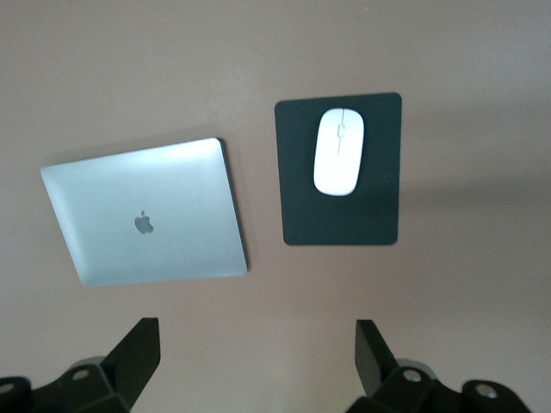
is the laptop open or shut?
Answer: shut, lid facing up
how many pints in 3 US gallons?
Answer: There are 24 US pints in 3 US gallons.
How far does the apple logo at (144,224) lie from the point of view of this shot? Answer in a sentence.
Answer: The depth is 52.1 centimetres.
In terms of distance from the camera, by what margin does the spot at (264,307) exceed the spot at (222,83)? Answer in a sentence.
Answer: It's 9.4 centimetres deeper.
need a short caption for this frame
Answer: A laptop and a white mouse on a dark pad, seen from above with black gripper fingers at the bottom edge.
For this image, determine the depth of the spot at (22,243). Answer in a sentence.
Answer: I'd estimate 58.3 centimetres.
How far back from the spot at (222,53) is the spot at (225,255) along the optical axis? Tell me briefly.
Answer: Something like 7.8 centimetres.
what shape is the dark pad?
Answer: It's a rectangle with rounded corners.
